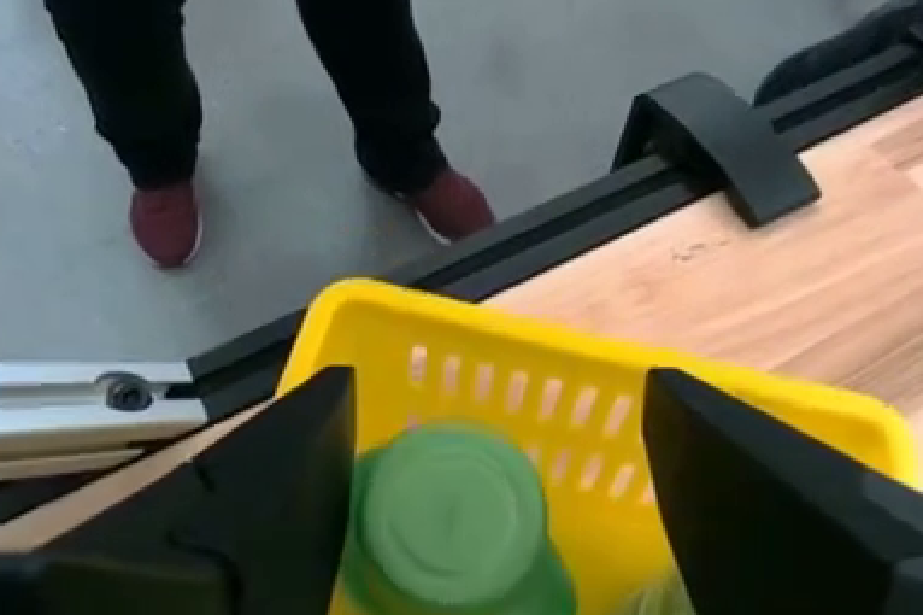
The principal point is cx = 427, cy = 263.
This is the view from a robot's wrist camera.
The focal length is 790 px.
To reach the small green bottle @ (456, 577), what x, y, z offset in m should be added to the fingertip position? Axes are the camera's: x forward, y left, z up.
(-0.020, 0.008, -0.017)
